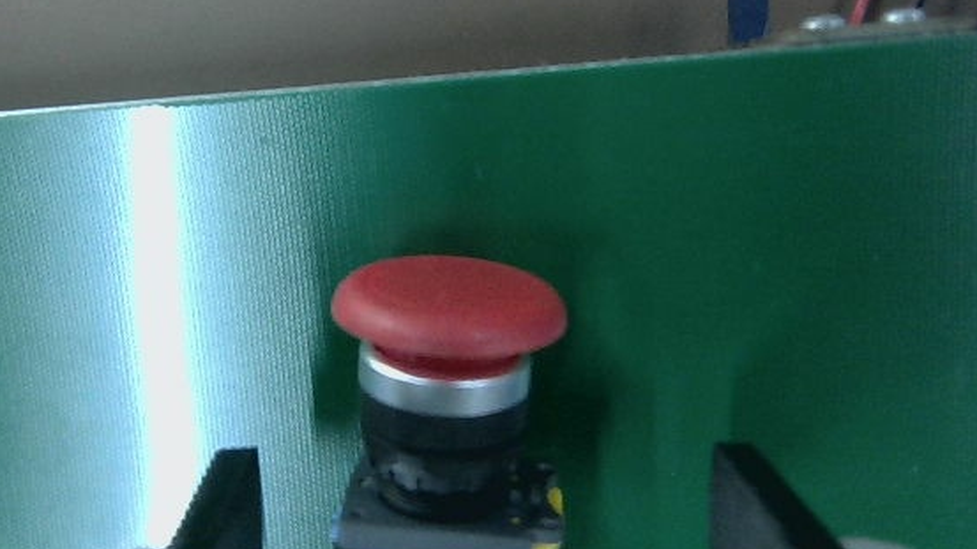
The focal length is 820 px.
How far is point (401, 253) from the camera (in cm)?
16.0
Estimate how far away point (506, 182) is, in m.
0.157
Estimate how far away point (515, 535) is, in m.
0.139
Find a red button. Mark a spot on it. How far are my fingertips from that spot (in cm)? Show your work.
Where the fingertips would meet: at (480, 472), depth ≈ 16.0 cm
Red button: at (439, 316), depth ≈ 14.0 cm
Forward = object depth − fingertip depth = 14.0 − 16.0 = -2.0 cm
Right of the fingertips ≈ -0.9 cm
Down from the fingertips ≈ -3.4 cm
Distance = √(forward² + right² + down²) = √((-2.0)² + (-0.9)² + (-3.4)²) = 4.0 cm
